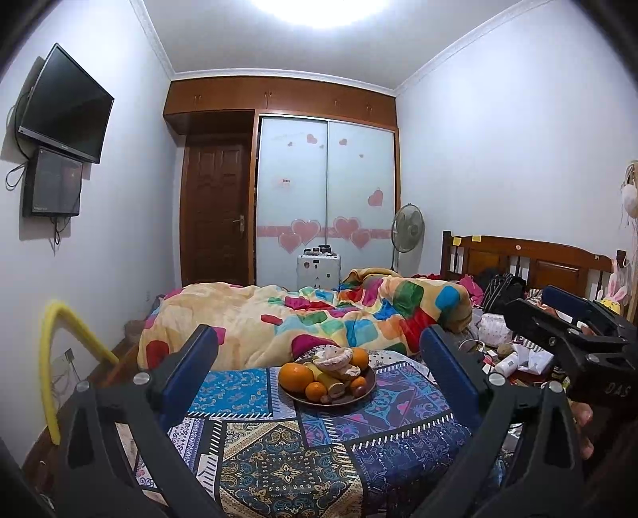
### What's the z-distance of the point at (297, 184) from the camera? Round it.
I'd estimate 2.3m.

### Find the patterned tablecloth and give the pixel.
(279, 458)

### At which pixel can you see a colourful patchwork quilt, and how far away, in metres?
(319, 315), 1.0m

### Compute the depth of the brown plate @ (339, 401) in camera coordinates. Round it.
Depth: 0.4m.

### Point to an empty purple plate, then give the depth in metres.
This photo doesn't show any empty purple plate.

